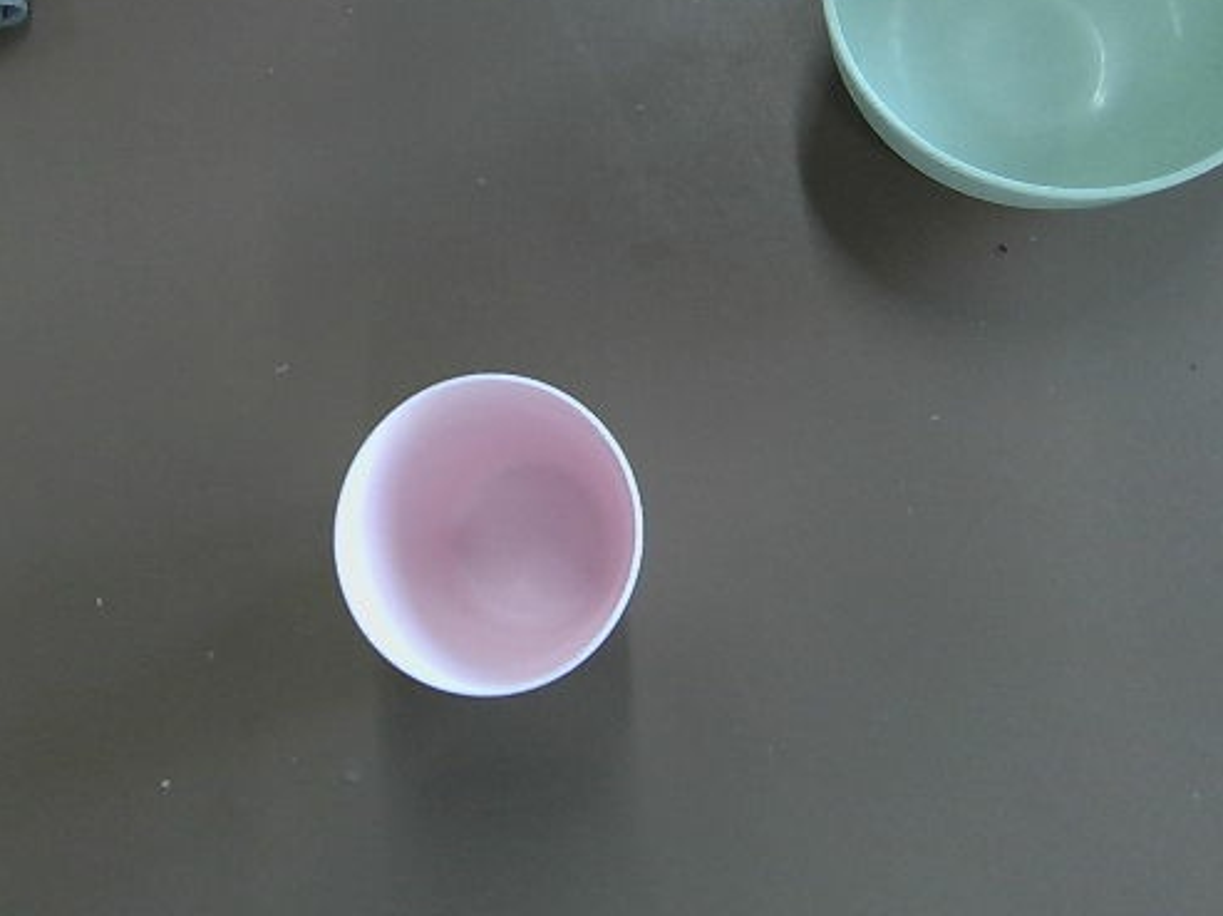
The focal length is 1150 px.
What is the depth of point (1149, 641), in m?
0.330
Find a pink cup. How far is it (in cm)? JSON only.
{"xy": [489, 529], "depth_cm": 35.7}
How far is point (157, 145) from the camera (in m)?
0.404
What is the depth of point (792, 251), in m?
0.368
